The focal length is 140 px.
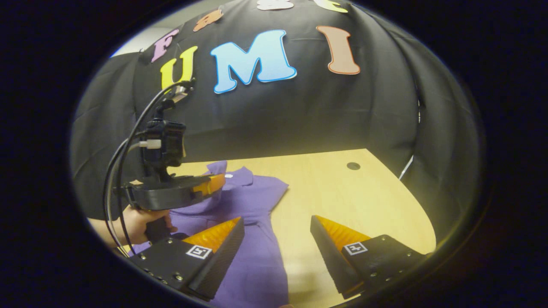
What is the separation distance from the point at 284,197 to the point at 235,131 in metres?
0.387

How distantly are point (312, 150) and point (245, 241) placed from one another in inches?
18.64

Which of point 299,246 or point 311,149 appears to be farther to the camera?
point 311,149

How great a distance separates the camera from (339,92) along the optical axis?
1.430 feet

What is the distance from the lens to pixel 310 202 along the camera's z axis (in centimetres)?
32.4

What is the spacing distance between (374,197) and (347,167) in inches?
6.50

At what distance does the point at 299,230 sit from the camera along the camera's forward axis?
252 mm

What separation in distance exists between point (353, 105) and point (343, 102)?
0.046 m

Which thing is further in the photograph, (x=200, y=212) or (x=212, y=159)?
(x=212, y=159)

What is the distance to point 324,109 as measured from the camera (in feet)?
1.576

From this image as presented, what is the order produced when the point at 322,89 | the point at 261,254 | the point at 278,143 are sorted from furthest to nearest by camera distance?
the point at 278,143
the point at 322,89
the point at 261,254

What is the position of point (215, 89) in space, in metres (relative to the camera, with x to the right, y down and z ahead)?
(-0.259, -0.334, 0.487)

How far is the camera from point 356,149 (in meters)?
0.524

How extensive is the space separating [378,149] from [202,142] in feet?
2.781

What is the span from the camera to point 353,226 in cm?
22.7

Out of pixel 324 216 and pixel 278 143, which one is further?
pixel 278 143

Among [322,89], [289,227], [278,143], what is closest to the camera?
[289,227]

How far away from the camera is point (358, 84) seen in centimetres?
40.1

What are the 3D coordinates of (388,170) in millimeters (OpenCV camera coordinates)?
(391, 51, 353)

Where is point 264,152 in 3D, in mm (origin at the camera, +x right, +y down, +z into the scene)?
(-47, -25, 607)

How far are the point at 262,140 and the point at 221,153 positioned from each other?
22.3 centimetres

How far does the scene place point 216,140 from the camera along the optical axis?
0.608 meters

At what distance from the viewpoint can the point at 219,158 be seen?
0.657 m
